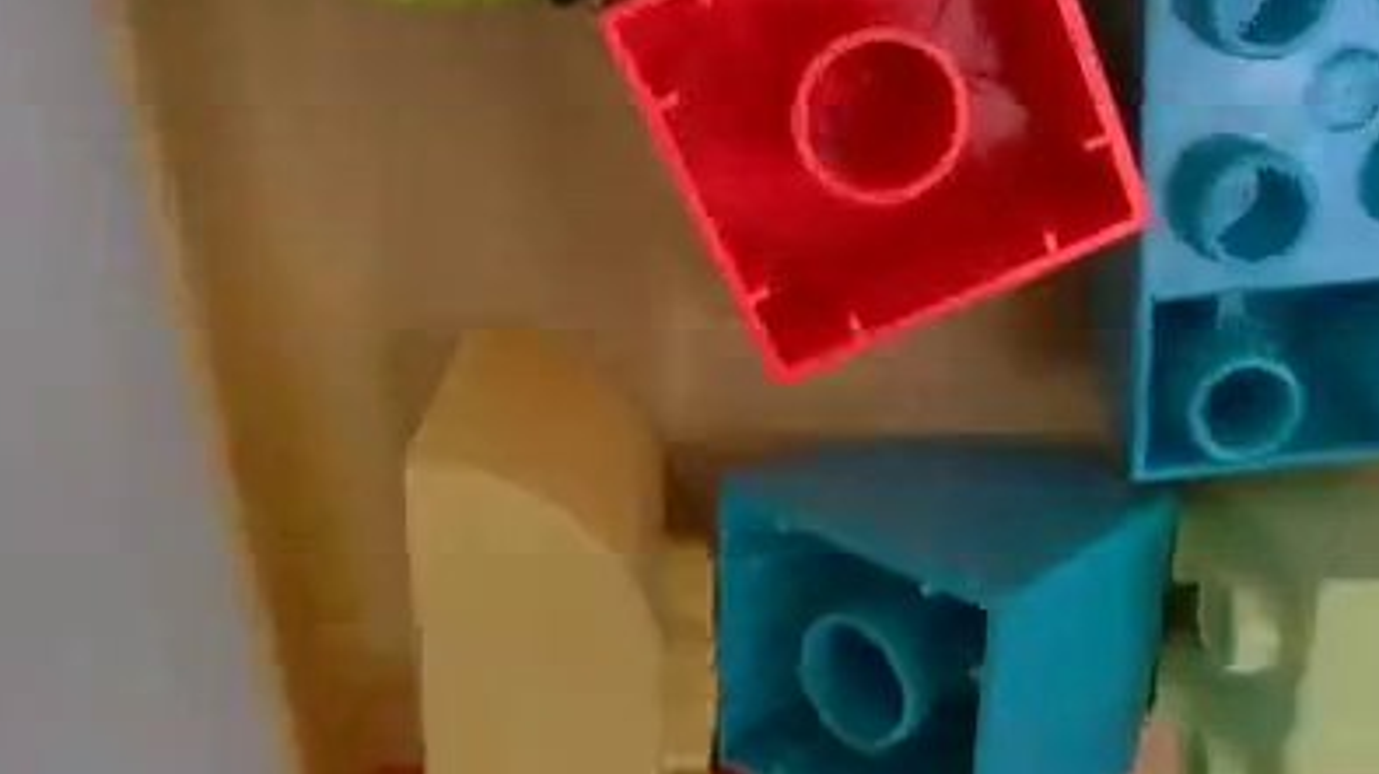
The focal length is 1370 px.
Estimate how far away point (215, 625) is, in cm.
15.6
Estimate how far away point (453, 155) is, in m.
0.130
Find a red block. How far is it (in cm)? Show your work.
Pixel: (873, 99)
Edges: (687, 194), (1084, 18)
Size in the image = √((1084 - 687)² + (194 - 18)²) = 434 px
Actual size ≈ 3.4 cm
Distance from the camera = focal length × actual size / size in the image = 1370 × 3.4 / 434 = 10.7 cm
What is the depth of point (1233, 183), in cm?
11.2
